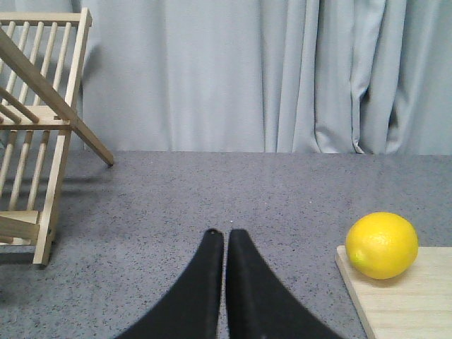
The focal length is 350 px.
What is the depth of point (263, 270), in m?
0.083
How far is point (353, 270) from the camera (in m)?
0.391
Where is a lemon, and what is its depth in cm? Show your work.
Position in the image: (382, 244)
Edges: (382, 212), (382, 278)
Span in the image = 278 - 212 = 66 px
Actual span: about 6.8 cm
Distance from the camera = focal length * actual span / span in the image = 350 * 6.8 / 66 = 36.1 cm
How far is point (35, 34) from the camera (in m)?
0.581
